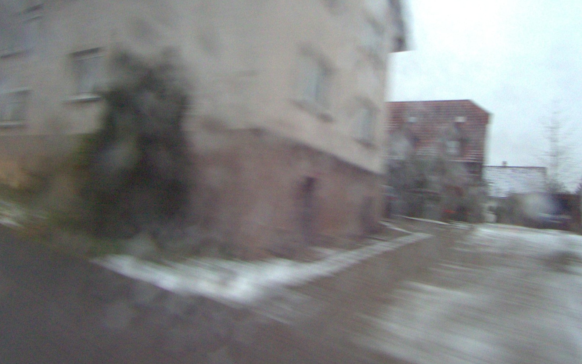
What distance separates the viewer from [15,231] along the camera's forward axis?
654 cm

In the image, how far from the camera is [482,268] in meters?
7.99

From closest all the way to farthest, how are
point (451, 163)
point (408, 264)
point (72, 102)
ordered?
point (408, 264), point (72, 102), point (451, 163)

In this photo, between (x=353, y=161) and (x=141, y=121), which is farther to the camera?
(x=353, y=161)

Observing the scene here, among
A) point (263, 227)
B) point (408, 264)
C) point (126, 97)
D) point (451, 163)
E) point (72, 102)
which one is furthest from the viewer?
point (451, 163)

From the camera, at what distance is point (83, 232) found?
6330 millimetres

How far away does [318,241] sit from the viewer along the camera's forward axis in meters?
9.46

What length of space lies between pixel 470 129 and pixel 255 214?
82.6 ft

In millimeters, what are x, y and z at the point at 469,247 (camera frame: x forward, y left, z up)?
(11400, -5790, -2050)

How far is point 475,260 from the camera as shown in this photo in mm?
9002

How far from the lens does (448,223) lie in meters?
19.8

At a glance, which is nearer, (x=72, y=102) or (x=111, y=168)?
(x=111, y=168)

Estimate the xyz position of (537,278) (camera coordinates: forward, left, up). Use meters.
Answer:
(7.25, -5.16, -1.95)

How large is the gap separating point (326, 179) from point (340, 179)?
848mm

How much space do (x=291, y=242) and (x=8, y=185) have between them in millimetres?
9731

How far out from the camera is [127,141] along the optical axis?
5765mm

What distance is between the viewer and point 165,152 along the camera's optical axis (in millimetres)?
6020

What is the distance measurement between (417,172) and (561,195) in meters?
12.5

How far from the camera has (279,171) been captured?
25.2 ft

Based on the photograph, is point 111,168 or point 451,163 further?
point 451,163

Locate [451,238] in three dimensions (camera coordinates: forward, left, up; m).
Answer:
(13.41, -6.13, -2.05)

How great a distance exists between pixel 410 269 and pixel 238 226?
3.66 m

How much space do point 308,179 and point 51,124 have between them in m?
7.83
